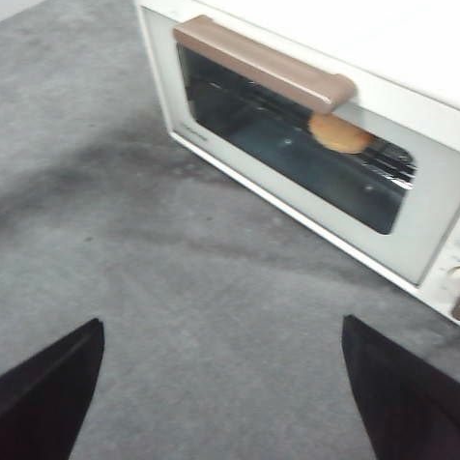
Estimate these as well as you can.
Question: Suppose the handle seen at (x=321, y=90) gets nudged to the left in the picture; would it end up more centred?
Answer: yes

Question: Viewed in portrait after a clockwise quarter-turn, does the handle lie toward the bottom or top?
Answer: bottom

